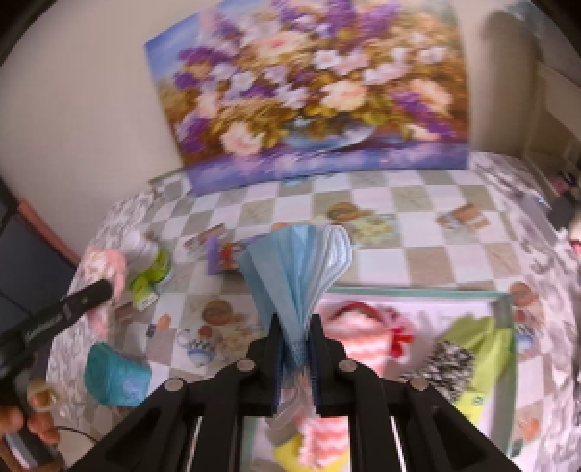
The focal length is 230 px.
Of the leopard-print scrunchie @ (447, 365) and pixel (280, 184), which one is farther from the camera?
pixel (280, 184)

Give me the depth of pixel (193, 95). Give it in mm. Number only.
364

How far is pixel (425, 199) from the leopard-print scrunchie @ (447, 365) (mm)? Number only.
262

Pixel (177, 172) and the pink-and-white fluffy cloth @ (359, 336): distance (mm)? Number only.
544

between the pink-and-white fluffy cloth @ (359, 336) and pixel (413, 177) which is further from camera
pixel (413, 177)

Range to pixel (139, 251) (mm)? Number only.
306

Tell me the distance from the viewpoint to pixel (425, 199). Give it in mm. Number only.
333

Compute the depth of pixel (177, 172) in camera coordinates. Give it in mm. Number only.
524

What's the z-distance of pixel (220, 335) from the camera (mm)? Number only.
284

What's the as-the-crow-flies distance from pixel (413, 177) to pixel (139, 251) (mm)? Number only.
473

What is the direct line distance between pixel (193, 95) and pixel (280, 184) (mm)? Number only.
254

